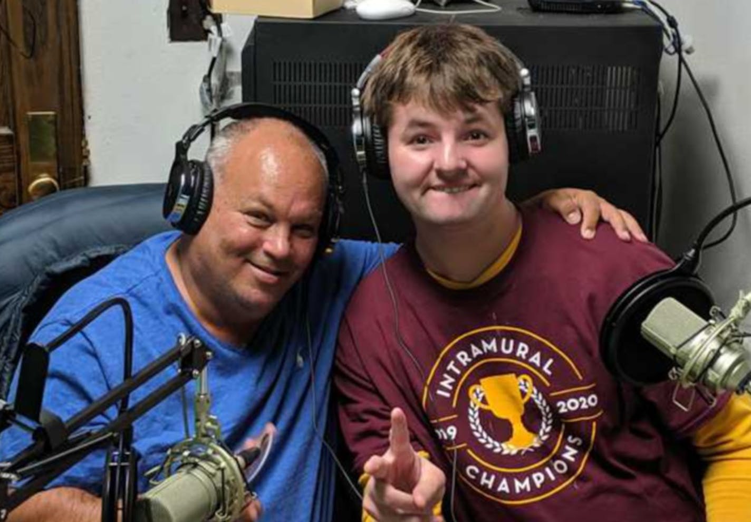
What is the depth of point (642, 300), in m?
1.092
